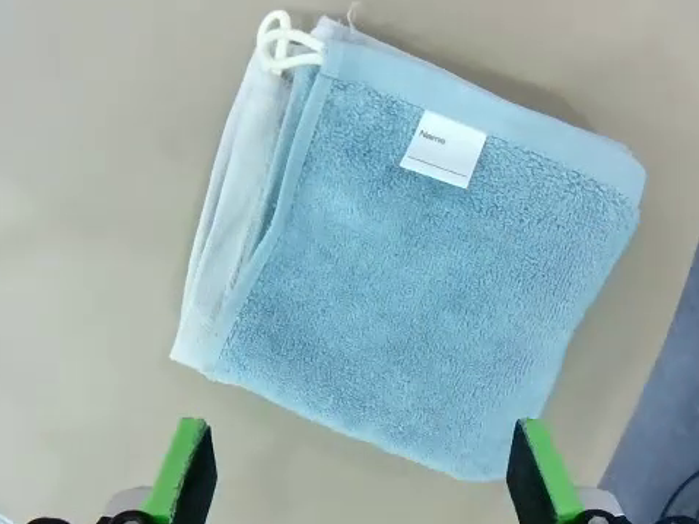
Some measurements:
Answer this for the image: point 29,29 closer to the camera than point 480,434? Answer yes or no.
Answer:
No
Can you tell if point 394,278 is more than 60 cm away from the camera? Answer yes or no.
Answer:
No
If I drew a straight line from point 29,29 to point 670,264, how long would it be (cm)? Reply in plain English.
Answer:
Roughly 43.7 cm.
